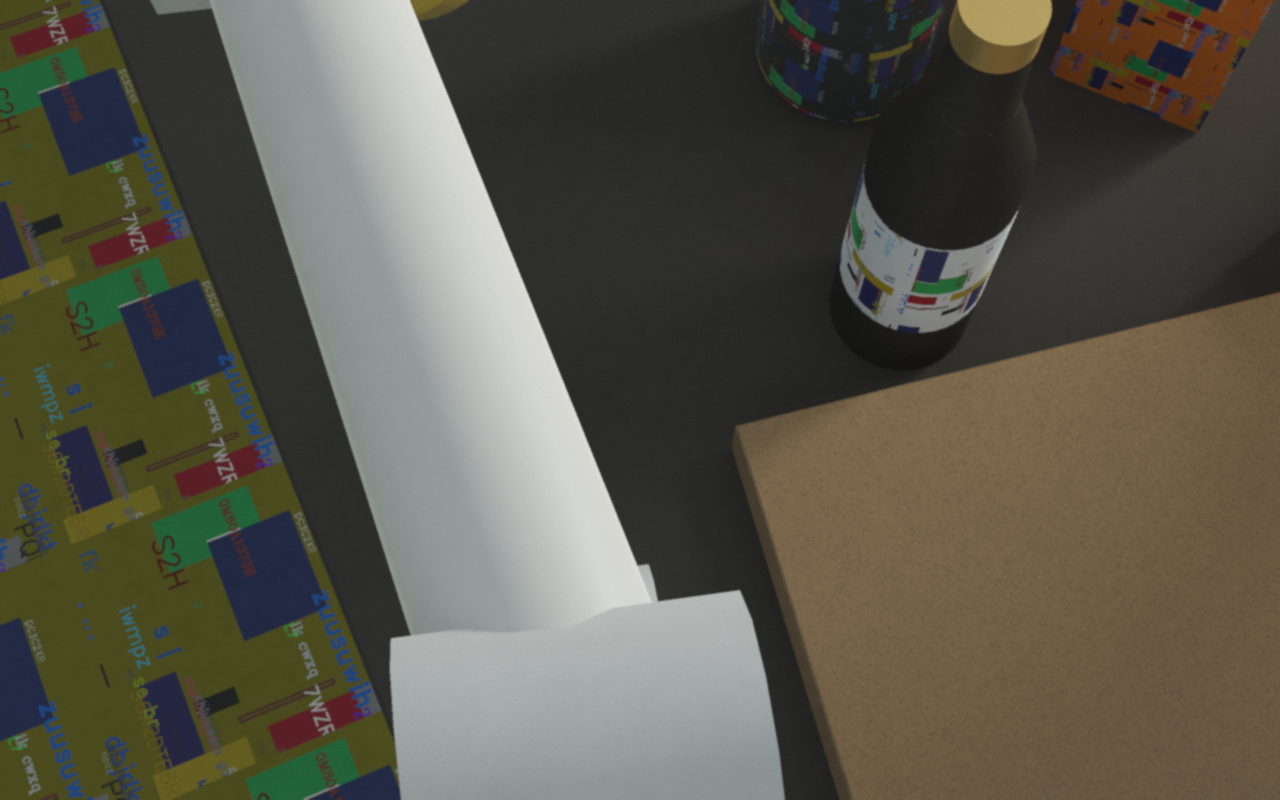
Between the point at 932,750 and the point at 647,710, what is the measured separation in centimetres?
40.6

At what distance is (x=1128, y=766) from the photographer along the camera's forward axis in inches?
28.98

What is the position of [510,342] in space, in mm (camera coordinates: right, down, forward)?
(-28, -12, 416)

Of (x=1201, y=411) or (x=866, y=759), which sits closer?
(x=866, y=759)

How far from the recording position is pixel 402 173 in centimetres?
43.9

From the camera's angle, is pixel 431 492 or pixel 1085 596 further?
pixel 1085 596

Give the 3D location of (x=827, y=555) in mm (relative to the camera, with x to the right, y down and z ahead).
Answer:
(74, 61, 764)

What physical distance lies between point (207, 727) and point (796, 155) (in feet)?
2.708

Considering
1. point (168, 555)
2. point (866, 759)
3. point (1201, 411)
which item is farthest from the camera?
point (168, 555)

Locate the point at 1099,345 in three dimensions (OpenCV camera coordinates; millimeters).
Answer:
(189, -22, 801)

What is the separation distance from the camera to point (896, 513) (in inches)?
30.37

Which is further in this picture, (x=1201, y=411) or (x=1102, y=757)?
(x=1201, y=411)

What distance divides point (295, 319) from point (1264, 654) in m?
0.417

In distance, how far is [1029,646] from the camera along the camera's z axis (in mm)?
753

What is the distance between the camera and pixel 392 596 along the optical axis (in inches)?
30.76

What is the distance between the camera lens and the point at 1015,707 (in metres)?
0.743

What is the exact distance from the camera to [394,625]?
77.7 centimetres

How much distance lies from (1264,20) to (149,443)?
0.986 meters

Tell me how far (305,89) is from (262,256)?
38.8 centimetres

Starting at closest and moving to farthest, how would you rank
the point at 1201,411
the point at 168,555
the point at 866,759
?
the point at 866,759
the point at 1201,411
the point at 168,555

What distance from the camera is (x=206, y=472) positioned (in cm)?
156.3

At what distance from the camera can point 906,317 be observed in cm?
77.4

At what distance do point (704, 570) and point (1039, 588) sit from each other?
13.3 cm
